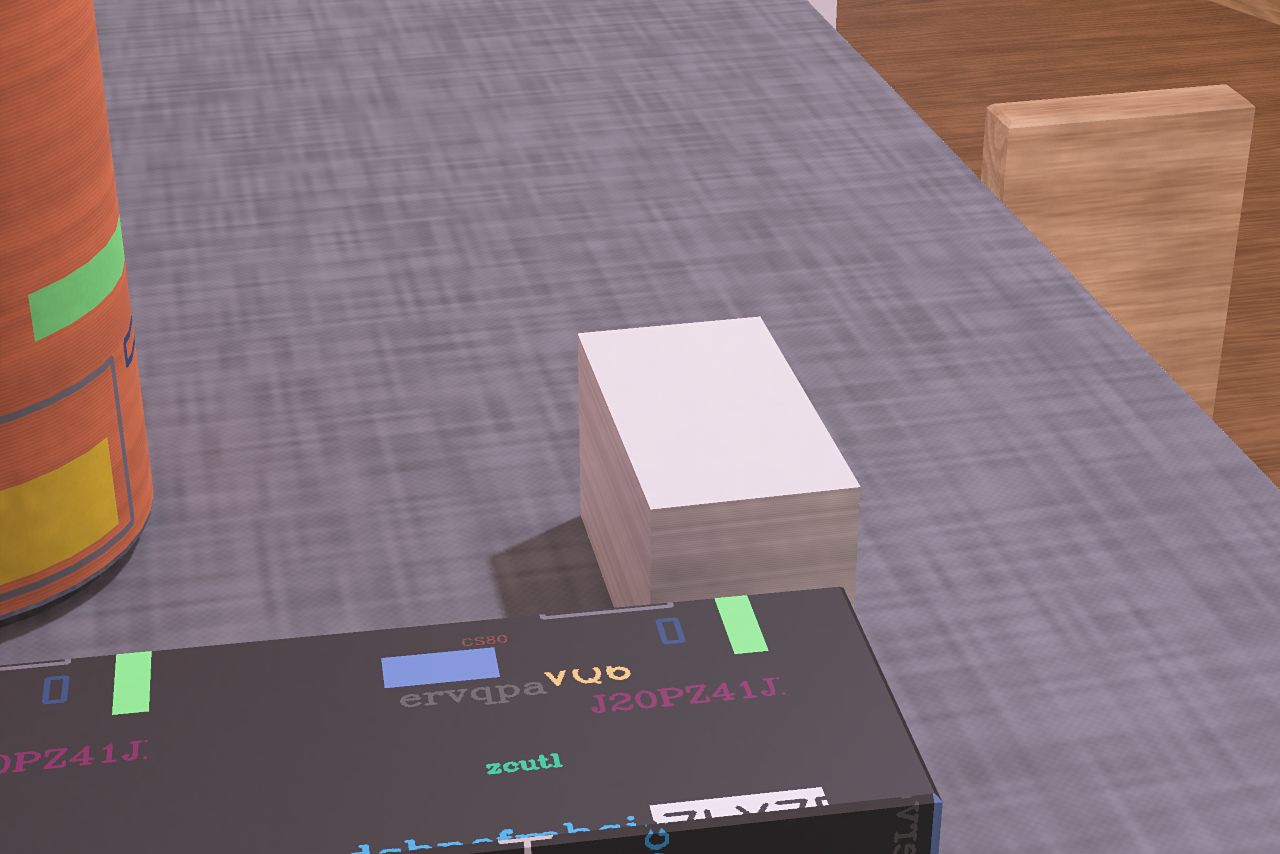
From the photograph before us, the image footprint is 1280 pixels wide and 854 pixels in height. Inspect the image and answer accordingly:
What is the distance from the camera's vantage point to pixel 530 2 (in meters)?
0.65

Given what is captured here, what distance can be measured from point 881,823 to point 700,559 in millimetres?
75

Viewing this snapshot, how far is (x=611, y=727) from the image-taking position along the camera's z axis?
0.898 ft

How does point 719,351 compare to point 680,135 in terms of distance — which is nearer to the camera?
point 719,351

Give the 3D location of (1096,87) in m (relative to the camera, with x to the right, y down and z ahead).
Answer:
(0.612, -0.455, 2.968)

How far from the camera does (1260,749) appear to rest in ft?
1.08

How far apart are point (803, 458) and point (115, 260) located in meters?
0.12

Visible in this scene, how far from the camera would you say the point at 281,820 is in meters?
0.26

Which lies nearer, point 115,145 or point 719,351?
point 719,351

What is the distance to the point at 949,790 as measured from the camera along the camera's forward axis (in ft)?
1.06

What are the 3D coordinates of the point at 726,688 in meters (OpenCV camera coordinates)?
(0.011, 0.033, 0.281)

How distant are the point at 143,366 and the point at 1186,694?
0.22m

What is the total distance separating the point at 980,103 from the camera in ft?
9.56

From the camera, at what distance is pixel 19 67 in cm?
32.3

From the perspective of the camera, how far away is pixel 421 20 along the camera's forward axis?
25.04 inches

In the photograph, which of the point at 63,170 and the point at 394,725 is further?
the point at 63,170

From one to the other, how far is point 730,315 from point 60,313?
162 millimetres
